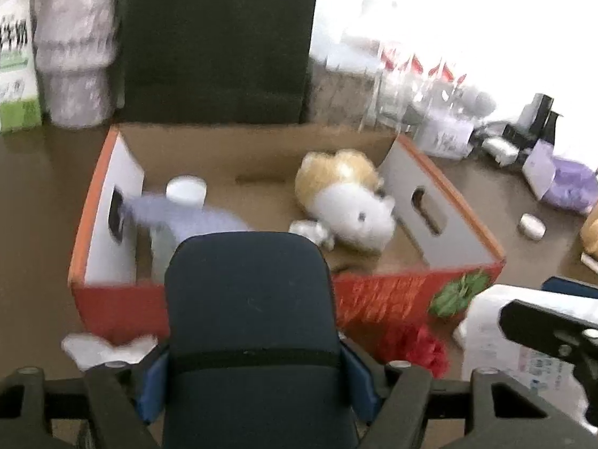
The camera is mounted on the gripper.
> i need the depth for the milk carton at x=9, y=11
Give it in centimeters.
That's 41.6 cm.
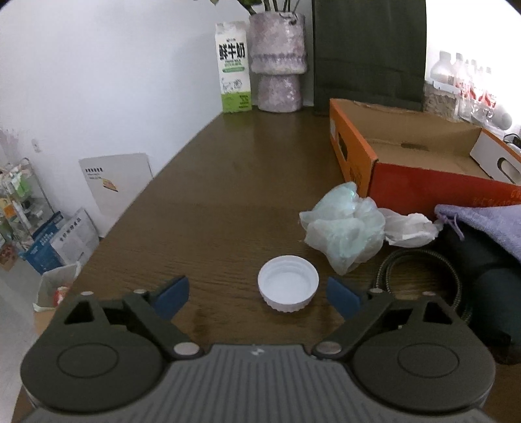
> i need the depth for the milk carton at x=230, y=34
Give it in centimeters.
That's 43.4 cm.
